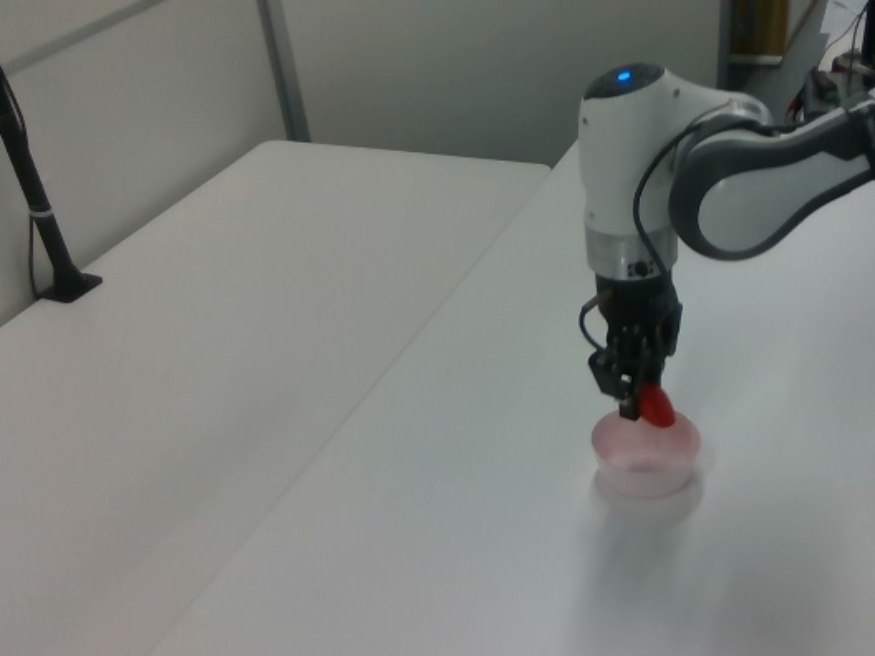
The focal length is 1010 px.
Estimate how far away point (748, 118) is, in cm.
82.8
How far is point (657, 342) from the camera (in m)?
1.014
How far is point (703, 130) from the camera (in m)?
0.830
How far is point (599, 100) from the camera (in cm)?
83.9
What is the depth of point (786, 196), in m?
0.778
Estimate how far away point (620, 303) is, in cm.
95.0
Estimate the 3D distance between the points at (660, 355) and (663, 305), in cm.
8.2
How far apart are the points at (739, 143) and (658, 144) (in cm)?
8.7
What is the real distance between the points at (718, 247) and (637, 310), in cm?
15.8
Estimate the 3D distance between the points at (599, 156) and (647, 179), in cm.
4.6
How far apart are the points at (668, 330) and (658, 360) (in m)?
0.034
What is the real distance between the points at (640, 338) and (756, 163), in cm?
25.6
